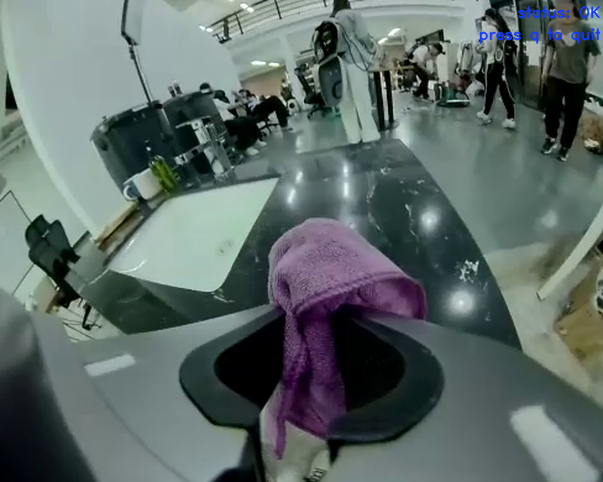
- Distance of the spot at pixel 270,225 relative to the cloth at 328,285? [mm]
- 195 mm
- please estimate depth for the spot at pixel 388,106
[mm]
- 1920 mm
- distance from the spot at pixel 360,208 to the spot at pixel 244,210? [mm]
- 213 mm
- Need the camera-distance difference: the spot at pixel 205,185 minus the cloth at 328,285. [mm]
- 415 mm
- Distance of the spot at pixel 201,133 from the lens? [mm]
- 427 mm
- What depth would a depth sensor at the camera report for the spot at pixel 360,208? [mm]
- 239 mm
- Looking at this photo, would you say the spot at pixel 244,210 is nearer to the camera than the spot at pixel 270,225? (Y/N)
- N
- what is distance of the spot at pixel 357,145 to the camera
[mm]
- 393 mm
